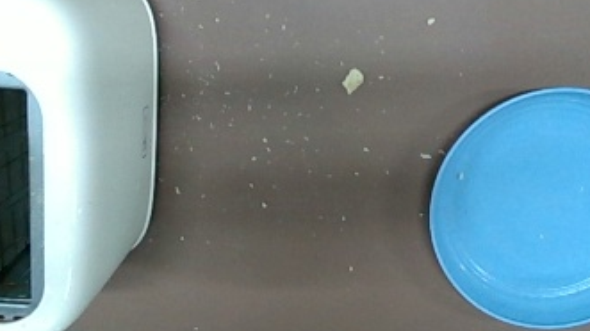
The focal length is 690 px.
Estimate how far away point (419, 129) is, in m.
0.54
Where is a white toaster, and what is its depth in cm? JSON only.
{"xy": [40, 43], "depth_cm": 36.8}
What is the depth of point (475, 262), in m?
0.56
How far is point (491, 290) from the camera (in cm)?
55.7
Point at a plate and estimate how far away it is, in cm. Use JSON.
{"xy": [558, 191], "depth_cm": 54.7}
